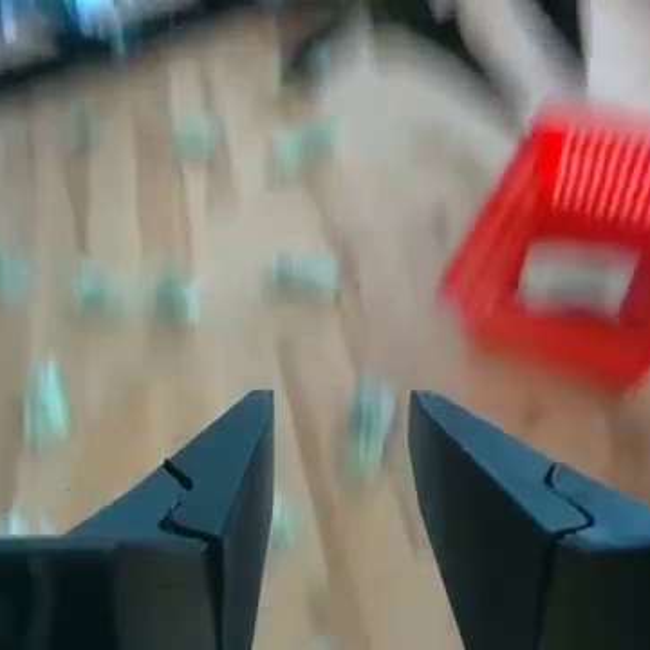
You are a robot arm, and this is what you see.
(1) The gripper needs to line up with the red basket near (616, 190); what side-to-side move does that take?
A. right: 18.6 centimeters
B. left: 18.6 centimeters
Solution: A
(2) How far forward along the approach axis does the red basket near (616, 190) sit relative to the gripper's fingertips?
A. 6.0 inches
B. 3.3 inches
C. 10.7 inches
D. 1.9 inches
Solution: C
